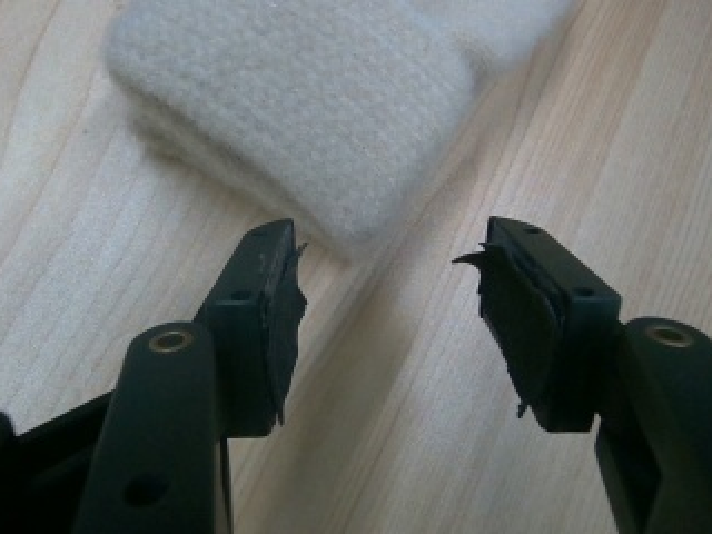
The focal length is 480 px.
The scene depth at the surface at column 506, row 455 is 13.3 cm.
Between the cream cuff seen at column 301, row 101 and the surface at column 25, row 374, the distance is 9.5 cm.
The scene depth at the cream cuff seen at column 301, row 101 is 10.9 cm.
The z-distance from the camera to the surface at column 325, row 461 is 12.6 cm.
The direct distance between the surface at column 506, row 455 and the surface at column 38, row 372 works out to 12.4 cm.
The camera's distance to the surface at column 337, row 381 is greater than its distance to the surface at column 575, row 270 by 4.8 cm.
From the viewpoint of this photo, the surface at column 38, row 372 is 12.0 cm away.
Measured from the camera, the surface at column 25, row 374 is 11.9 cm away.
